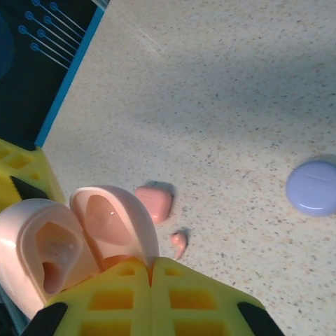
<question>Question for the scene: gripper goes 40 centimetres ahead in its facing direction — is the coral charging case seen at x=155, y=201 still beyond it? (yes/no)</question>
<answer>no</answer>
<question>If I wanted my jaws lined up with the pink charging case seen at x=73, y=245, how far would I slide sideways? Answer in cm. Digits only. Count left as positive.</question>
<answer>+2.4</answer>
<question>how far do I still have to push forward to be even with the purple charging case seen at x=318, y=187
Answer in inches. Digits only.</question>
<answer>5.2</answer>
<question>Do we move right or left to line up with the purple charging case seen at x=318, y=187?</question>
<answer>right</answer>
